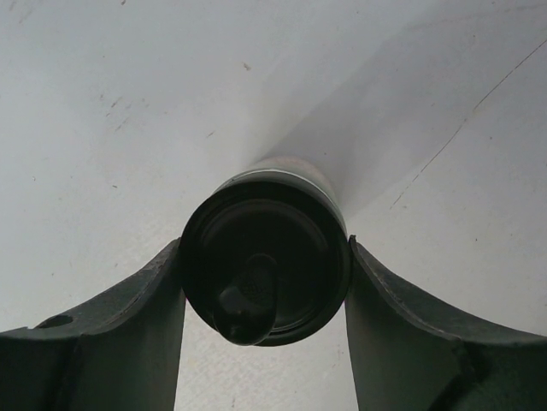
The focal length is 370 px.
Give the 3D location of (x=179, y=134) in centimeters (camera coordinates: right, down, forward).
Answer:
(-6.0, -4.5, 23.4)

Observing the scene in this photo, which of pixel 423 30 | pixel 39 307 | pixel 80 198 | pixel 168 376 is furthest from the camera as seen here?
pixel 39 307

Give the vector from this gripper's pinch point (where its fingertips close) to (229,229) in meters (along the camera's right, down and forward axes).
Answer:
(-0.012, -0.009, -0.025)

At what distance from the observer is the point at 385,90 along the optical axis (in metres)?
0.213

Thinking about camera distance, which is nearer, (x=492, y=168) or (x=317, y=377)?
(x=492, y=168)

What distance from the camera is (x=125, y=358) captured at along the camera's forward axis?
0.069 meters

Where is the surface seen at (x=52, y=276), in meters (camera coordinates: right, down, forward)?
(-0.162, 0.052, 0.266)

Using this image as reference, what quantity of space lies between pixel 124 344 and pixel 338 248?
74 millimetres

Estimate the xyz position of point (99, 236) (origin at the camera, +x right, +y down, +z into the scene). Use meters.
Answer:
(-0.121, 0.022, 0.255)

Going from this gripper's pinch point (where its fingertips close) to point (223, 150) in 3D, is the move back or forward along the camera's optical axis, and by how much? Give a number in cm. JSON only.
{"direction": "forward", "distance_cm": 8.3}

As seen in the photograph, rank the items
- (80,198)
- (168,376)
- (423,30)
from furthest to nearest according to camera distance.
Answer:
(80,198) > (423,30) > (168,376)

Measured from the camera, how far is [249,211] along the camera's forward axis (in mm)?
123

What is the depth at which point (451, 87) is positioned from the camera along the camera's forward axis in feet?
0.684

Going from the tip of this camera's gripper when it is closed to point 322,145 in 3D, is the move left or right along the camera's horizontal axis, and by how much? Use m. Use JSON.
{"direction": "right", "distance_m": 0.032}

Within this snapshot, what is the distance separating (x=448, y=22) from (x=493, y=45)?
1.10 inches

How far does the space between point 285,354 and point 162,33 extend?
223 millimetres

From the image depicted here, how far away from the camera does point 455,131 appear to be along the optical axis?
21.3cm

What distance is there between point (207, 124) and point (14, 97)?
5.28 inches

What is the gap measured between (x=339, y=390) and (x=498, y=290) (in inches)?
4.87

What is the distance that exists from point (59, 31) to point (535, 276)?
1.093ft

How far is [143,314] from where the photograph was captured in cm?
8.0

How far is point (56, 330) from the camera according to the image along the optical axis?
0.203 feet

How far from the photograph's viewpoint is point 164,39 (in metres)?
0.223

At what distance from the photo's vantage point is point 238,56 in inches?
8.66

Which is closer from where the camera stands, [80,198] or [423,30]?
[423,30]

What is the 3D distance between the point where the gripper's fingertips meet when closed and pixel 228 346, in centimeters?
14.0

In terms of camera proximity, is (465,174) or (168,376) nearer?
(168,376)
